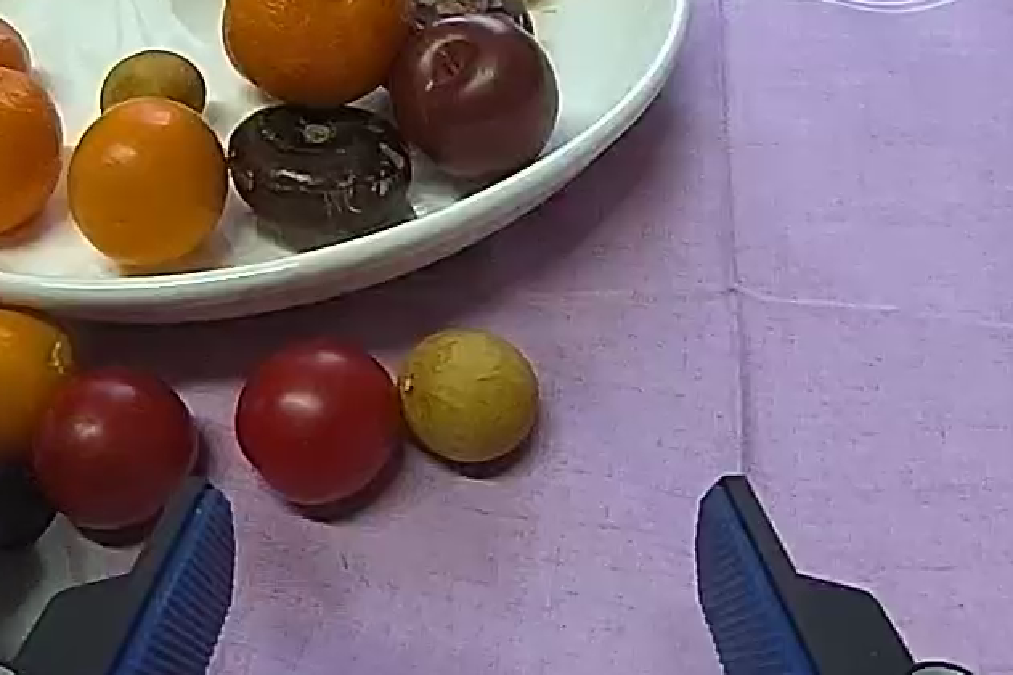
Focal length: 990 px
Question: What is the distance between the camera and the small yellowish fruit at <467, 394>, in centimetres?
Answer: 17.8 cm

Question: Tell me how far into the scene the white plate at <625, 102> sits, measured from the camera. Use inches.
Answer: 8.6 in

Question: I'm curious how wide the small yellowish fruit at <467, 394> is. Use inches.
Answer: 1.0 in

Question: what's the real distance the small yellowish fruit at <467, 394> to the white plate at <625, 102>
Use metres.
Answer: 0.079 m

